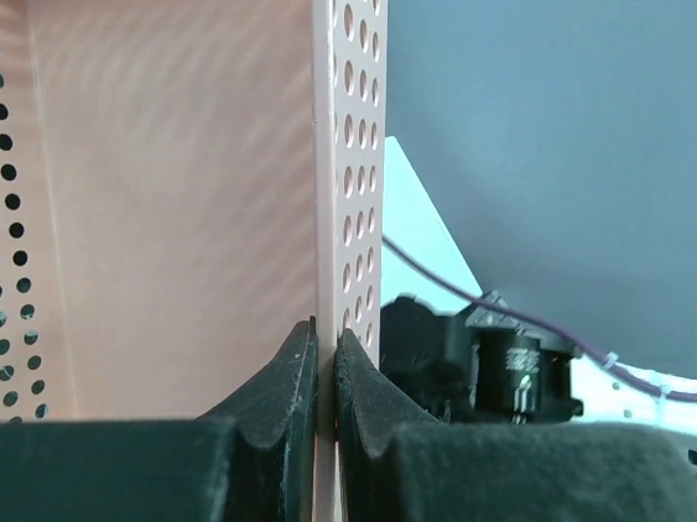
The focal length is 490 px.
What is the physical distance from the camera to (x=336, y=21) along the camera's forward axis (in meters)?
0.115

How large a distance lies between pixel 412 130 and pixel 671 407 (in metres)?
0.523

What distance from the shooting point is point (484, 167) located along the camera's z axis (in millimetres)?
721

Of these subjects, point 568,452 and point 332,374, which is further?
point 332,374

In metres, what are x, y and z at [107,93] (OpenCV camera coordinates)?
(-0.115, -0.080, 0.228)

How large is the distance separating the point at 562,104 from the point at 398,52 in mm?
249

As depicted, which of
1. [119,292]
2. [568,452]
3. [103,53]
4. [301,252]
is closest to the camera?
[568,452]

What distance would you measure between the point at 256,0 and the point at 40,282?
0.173 m

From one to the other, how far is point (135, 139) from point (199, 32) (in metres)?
0.059

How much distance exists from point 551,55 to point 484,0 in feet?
0.356

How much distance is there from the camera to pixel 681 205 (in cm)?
58.1

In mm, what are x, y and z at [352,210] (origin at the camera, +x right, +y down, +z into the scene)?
(1, -14, 138)

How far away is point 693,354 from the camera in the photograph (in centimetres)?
65.5

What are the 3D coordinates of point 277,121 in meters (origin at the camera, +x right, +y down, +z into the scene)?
(-0.029, -0.057, 0.199)

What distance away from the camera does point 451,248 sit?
27.46 inches

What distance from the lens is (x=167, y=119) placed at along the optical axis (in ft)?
0.716

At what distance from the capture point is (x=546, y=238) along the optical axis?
0.712m

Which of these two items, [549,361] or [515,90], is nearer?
[549,361]

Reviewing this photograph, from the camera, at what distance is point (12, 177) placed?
0.751 ft

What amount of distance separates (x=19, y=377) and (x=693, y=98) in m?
0.651

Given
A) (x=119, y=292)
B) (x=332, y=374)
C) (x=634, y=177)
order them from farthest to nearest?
(x=634, y=177)
(x=119, y=292)
(x=332, y=374)

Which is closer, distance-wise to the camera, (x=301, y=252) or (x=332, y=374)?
(x=332, y=374)

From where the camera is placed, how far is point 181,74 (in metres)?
0.212
